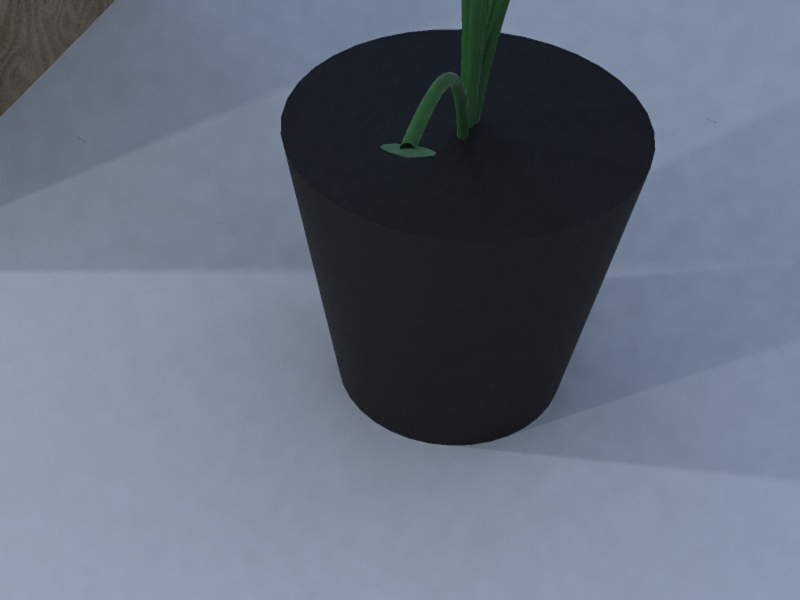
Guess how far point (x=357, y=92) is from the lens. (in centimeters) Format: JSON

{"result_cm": 42.5}

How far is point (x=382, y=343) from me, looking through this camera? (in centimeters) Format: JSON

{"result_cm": 41.8}

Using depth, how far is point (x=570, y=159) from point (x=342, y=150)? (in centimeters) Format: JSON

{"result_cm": 7.3}

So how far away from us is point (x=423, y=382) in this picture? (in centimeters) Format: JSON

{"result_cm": 42.6}

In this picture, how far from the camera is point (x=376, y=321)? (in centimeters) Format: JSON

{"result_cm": 41.0}

